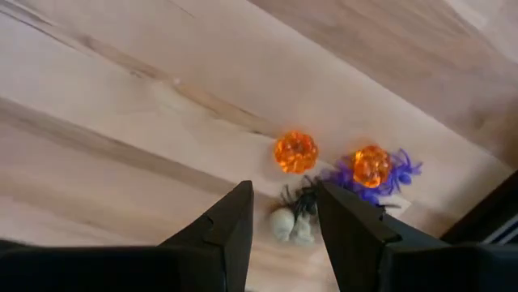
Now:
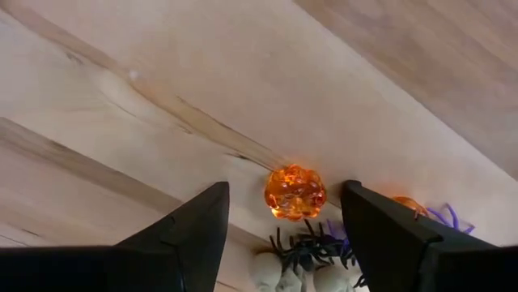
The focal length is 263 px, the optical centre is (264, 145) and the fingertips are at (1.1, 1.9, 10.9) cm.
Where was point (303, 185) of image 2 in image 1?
[301, 146]
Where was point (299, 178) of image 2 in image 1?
[297, 143]
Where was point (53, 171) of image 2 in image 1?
[113, 164]
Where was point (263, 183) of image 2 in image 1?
[272, 150]
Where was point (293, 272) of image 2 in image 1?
[302, 219]
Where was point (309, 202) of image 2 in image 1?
[307, 158]
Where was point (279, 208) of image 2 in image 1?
[286, 165]
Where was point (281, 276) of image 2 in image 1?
[294, 225]
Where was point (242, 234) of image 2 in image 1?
[261, 197]
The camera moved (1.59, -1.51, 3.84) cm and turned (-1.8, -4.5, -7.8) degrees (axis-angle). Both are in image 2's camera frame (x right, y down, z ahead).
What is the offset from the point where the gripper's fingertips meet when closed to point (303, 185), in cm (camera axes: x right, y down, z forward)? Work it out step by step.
In image 1: (301, 146)
Lens distortion: small
Corrected for the turn = (301, 146) rotated by (1.8, 4.5, 7.8) degrees = (322, 144)
Disparity in y = 144 − 185 = -41 px
Pixels from centre = 144 − 145 = -1 px
Depth = (focal length × move down − pixels from centre × move ahead) / disparity = (263 × (-1.51) − (-1) × 3.84) / (-41) = (-397.13 − (-3.84)) / (-41) = -393.29 / (-41) = 9.6 cm
Right of the camera = (x − centre x) × depth / focal length = (303 − 264) × 9.6 / 263 = 1.4 cm
Down from the camera = (y − centre y) × depth / focal length = (185 − 145) × 9.6 / 263 = 1.5 cm
From the fingertips = (right, down, depth) − fingertips = (1.4, 1.5, 9.6) − (1.1, 1.9, 10.9) = (0.3, -0.4, -1.3) cm
Between the fingers? yes
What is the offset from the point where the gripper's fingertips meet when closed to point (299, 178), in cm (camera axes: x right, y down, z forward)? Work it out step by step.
In image 1: (297, 143)
Lens distortion: small
Corrected for the turn = (297, 143) rotated by (1.8, 4.5, 7.8) degrees = (319, 141)
Disparity in y = 141 − 178 = -37 px
Pixels from centre = 141 − 145 = -4 px
Depth = (focal length × move down − pixels from centre × move ahead) / disparity = (263 × (-1.51) − (-4) × 3.84) / (-37) = (-397.13 − (-15.36)) / (-37) = -381.77 / (-37) = 10.3 cm
Right of the camera = (x − centre x) × depth / focal length = (299 − 264) × 10.3 / 263 = 1.4 cm
Down from the camera = (y − centre y) × depth / focal length = (178 − 145) × 10.3 / 263 = 1.3 cm
From the fingertips = (right, down, depth) − fingertips = (1.4, 1.3, 10.3) − (1.1, 1.9, 10.9) = (0.3, -0.6, -0.6) cm
Between the fingers? yes
